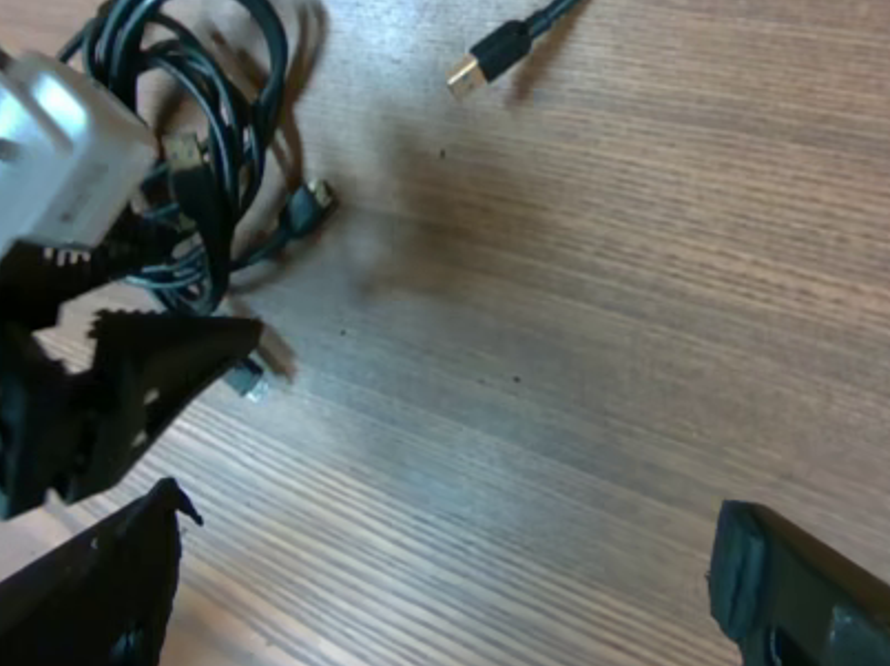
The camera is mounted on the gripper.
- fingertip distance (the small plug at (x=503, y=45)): 18.8 cm
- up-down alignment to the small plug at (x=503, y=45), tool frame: 4.0 cm up
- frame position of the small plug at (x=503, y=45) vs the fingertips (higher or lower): higher
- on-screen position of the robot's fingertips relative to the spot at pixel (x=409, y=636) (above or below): above
